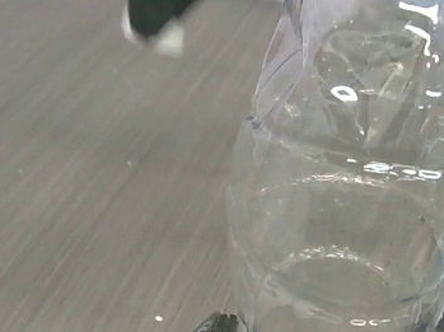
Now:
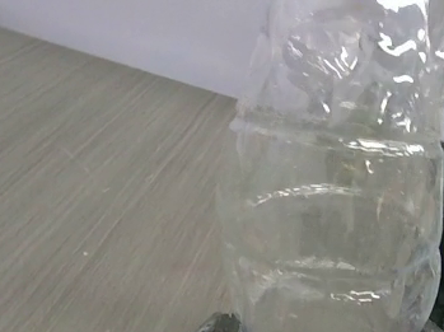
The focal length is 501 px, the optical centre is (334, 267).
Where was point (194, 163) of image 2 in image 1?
[235, 70]
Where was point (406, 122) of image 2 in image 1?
moved
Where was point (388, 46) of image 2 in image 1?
moved
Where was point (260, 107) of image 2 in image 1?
moved
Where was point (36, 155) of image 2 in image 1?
[83, 71]
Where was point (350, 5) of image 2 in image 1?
moved
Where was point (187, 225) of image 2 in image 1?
[227, 132]
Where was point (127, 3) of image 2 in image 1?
out of view
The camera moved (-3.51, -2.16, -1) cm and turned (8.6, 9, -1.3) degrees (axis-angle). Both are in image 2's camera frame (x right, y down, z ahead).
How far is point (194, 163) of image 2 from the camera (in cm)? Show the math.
Match in image 1: (235, 70)
Lens distortion: small
Corrected for the turn = (235, 70) rotated by (-8.6, -9, 1.3) degrees = (160, 143)
Parallax in x = 160 - 194 = -34 px
Pixels from centre = 160 - 334 = -174 px
Depth = (focal length * move right - pixels from centre * move ahead) / parallax = (501 * (-3.51) - (-174) * (-1)) / (-34) = (-1758.51 - 174) / (-34) = -1932.51 / (-34) = 56.8 cm
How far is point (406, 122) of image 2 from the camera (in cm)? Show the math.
Match in image 1: it moved, so can't triangulate
Estimated depth ~ 11.7 cm
